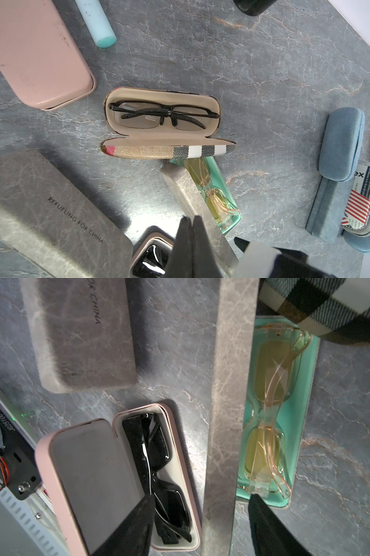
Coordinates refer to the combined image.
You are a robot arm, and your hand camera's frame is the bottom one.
<question>How far the fingers are from the open pink case at (43, 463), in cm?</question>
<answer>11.1 cm</answer>
